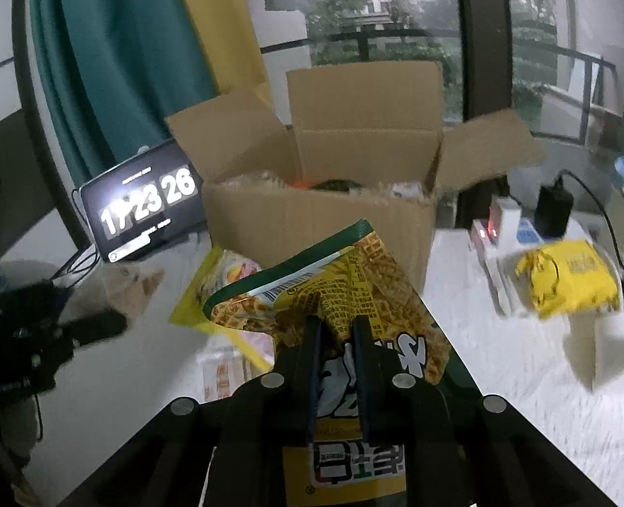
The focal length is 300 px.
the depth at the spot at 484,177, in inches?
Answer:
8.3 in
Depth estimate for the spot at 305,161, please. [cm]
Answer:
52.5 cm
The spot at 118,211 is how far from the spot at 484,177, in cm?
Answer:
54.2 cm
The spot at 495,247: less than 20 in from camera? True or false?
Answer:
True
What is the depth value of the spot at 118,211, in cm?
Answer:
44.2 cm
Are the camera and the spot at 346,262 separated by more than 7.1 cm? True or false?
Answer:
True
